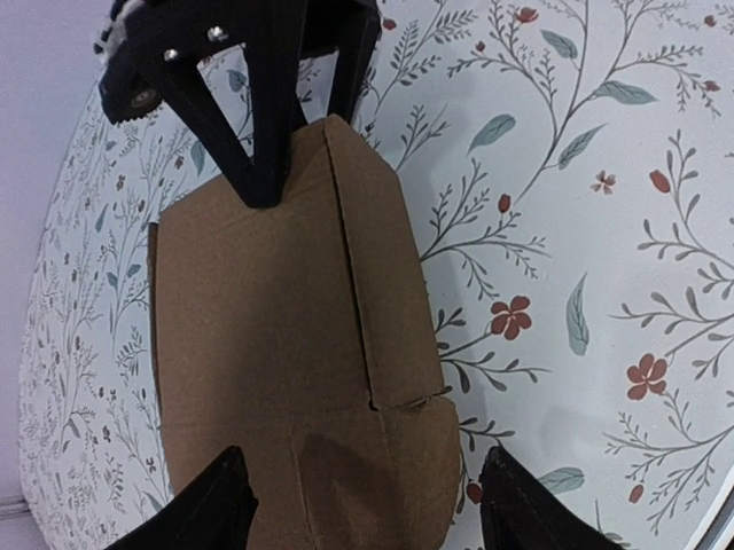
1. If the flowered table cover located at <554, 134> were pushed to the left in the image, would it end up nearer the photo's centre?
Yes.
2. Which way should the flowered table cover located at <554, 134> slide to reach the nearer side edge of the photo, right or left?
Right.
